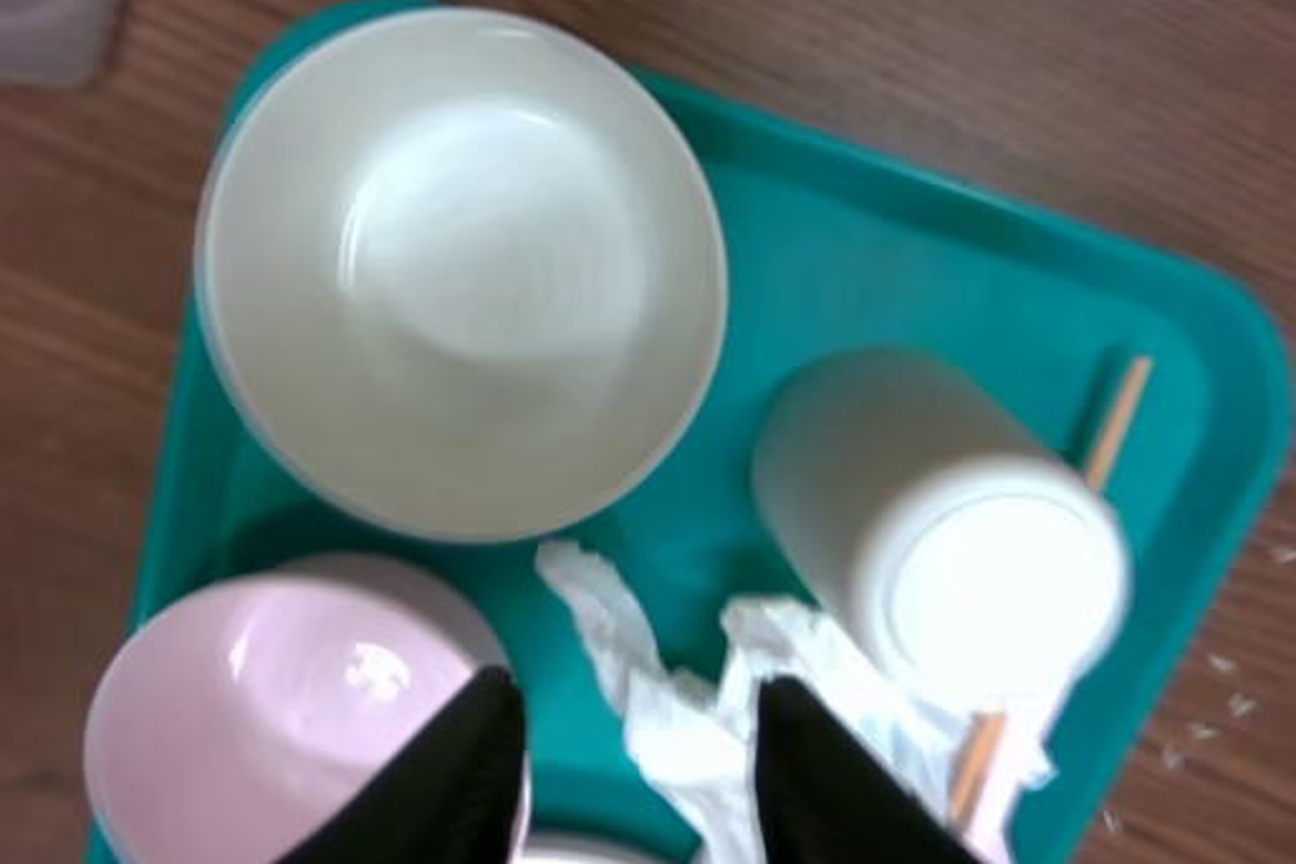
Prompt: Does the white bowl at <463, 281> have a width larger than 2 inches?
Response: Yes

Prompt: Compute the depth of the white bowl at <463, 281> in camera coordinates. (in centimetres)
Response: 22.5 centimetres

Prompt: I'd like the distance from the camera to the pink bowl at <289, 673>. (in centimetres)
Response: 25.9 centimetres

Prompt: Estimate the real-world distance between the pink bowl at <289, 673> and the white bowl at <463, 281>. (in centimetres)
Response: 13.8 centimetres

